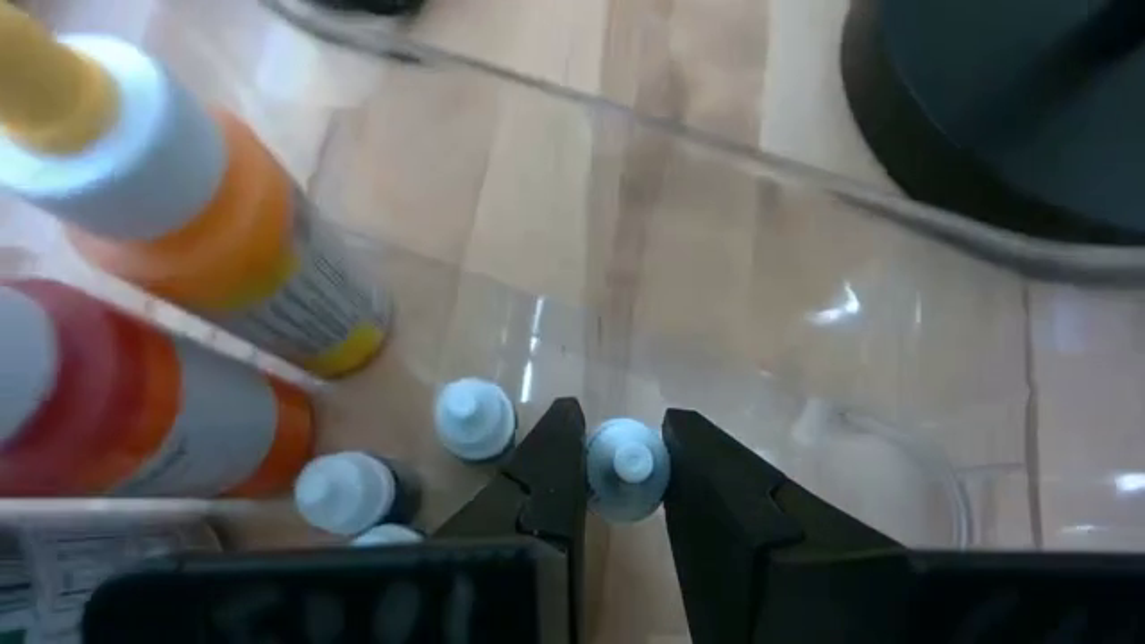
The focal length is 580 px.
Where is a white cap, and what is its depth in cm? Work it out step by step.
Location: (344, 485)
Edge pixels: (294, 494), (394, 494)
Apparent size = 394 - 294 = 100 px
Real size ≈ 2.1 cm
Distance = focal length × real size / apparent size = 580 × 2.1 / 100 = 12.2 cm
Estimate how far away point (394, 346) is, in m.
0.174
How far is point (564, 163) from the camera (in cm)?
19.2
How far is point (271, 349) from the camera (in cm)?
13.7
